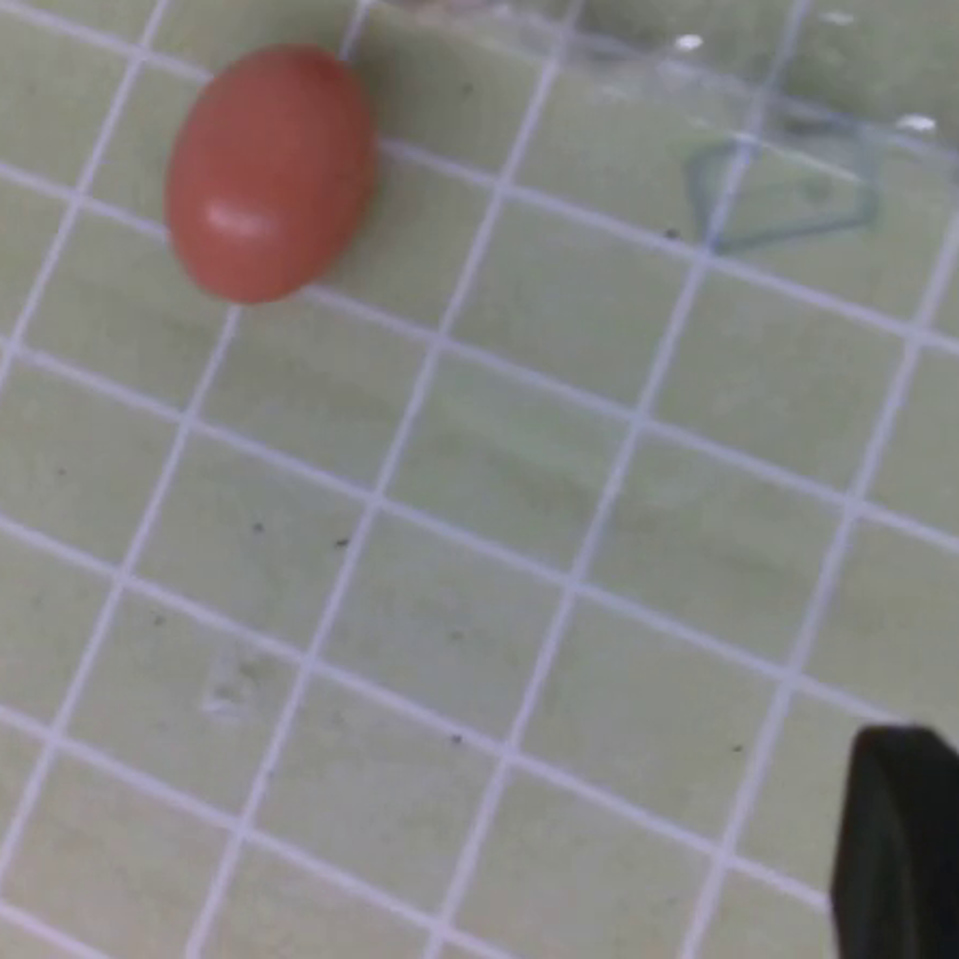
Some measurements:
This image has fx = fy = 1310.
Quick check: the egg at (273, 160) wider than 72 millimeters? no
